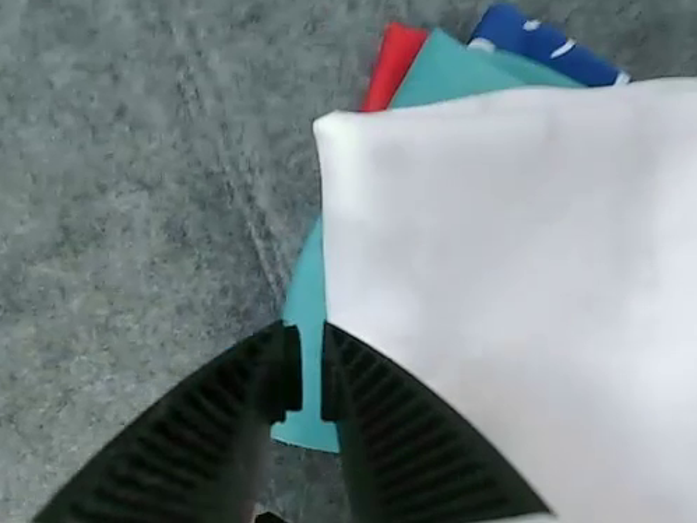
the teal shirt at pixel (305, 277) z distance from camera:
199 millimetres
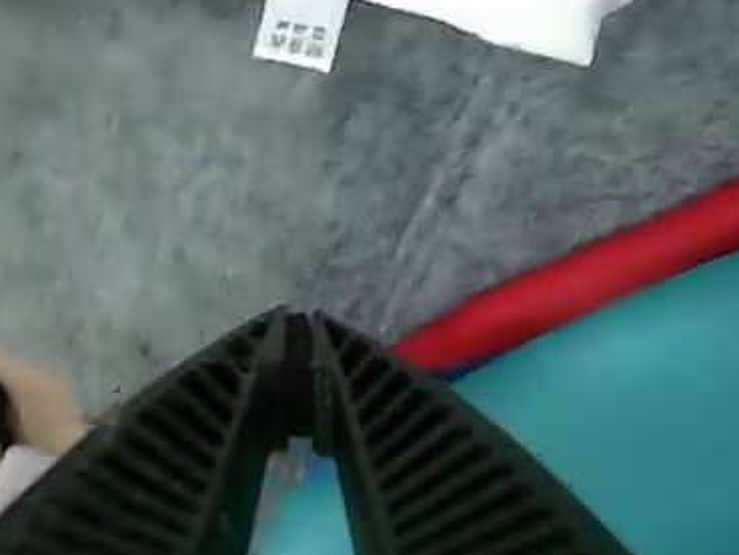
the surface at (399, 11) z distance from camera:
177 millimetres
